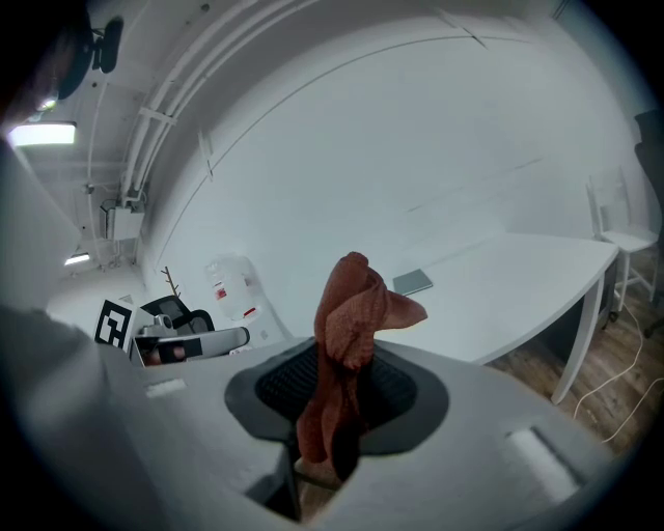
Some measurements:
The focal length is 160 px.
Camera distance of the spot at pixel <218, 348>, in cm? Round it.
14 cm
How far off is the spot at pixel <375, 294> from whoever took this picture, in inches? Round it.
4 in
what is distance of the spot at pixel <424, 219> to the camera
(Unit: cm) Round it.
75 cm
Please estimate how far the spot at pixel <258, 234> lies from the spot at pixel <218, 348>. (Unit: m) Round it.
1.06 m
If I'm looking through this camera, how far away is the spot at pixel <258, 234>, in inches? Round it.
42 in
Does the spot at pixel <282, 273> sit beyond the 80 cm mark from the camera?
yes
